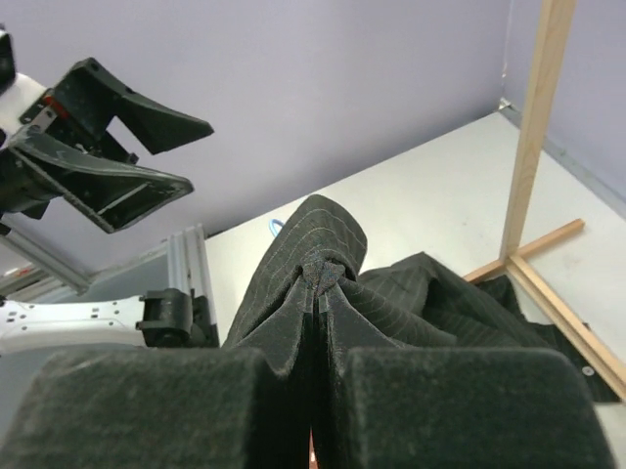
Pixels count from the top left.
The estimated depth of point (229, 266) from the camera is 0.78 meters.
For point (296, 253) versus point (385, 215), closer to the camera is point (296, 253).
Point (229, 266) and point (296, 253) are 0.65 meters apart.
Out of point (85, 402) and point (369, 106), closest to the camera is point (85, 402).
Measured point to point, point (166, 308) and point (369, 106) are 0.54 meters apart.
